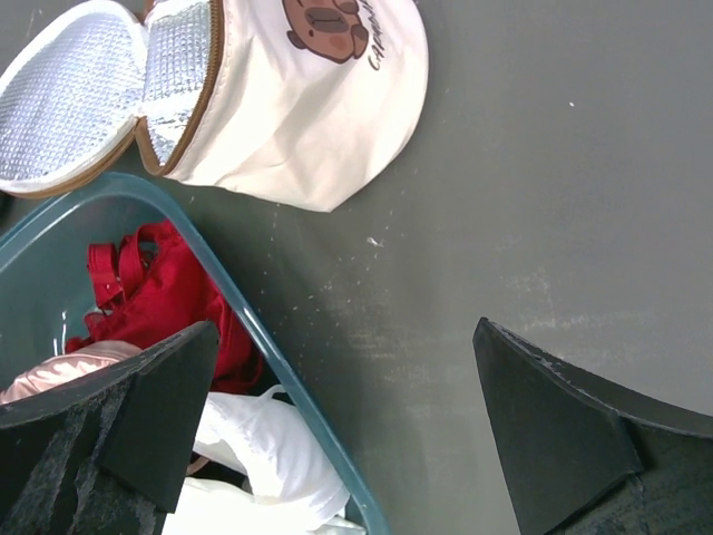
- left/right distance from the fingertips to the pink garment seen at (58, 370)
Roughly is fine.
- 190 millimeters to the left
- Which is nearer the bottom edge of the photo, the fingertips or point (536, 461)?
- point (536, 461)
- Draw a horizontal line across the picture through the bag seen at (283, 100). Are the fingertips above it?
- no
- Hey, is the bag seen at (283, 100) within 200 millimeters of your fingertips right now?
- yes
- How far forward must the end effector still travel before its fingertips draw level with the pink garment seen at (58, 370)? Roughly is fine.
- 51 millimeters
